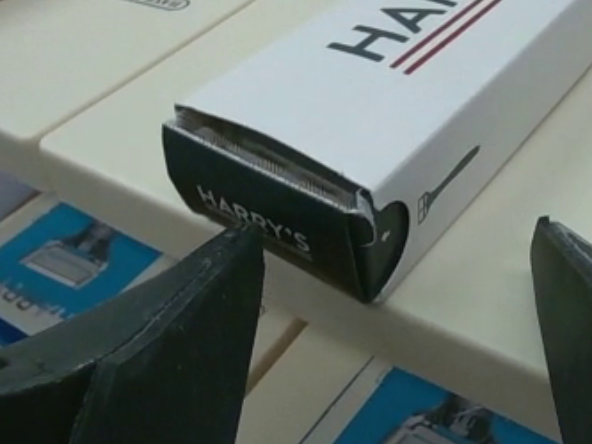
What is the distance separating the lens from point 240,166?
0.484 feet

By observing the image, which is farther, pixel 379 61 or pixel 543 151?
pixel 543 151

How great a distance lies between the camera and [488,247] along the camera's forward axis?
162mm

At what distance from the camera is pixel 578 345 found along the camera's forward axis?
0.356 ft

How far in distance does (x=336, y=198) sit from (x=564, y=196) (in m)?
0.069

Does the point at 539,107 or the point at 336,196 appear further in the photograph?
the point at 539,107

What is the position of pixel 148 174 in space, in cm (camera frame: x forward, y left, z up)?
(19.8, 4.0, 1.3)

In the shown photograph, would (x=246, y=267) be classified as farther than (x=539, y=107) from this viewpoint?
No

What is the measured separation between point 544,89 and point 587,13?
2.9cm

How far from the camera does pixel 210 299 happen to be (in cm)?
11.5

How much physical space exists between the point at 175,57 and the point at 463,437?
7.94 inches

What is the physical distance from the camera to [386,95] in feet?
0.498

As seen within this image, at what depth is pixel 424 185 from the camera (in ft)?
0.483

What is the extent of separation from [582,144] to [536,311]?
62mm

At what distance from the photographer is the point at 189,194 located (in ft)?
0.546

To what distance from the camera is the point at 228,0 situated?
273mm

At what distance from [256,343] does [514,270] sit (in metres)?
0.265

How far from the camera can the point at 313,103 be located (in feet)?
0.499

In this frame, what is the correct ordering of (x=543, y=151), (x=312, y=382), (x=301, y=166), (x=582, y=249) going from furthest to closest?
1. (x=312, y=382)
2. (x=543, y=151)
3. (x=301, y=166)
4. (x=582, y=249)

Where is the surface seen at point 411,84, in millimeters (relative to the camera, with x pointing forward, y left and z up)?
(154, -26, 31)

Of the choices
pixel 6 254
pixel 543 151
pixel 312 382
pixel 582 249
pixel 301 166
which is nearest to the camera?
pixel 582 249

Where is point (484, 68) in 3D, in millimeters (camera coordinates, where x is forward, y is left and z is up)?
(157, -44, 36)

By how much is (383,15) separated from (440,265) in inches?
2.65
